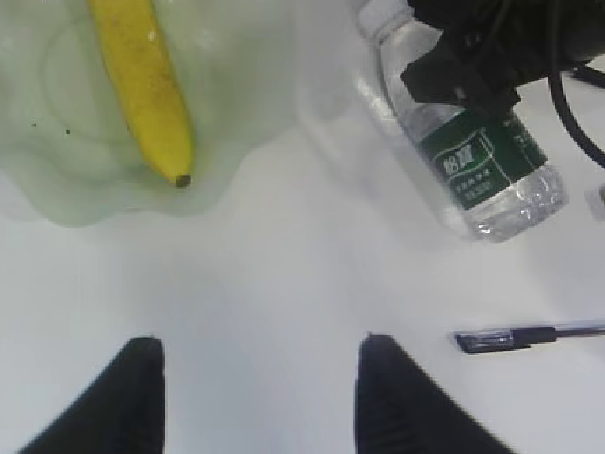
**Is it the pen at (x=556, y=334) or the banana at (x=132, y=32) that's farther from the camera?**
the pen

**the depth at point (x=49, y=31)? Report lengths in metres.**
About 0.423 metres from the camera.

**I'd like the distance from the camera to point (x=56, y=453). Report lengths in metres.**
Estimated at 0.081 metres.

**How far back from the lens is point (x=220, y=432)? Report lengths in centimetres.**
Looks like 40.4 centimetres.

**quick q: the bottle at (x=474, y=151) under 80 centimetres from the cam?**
yep

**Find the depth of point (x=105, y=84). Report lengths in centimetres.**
42.6 centimetres, roughly.

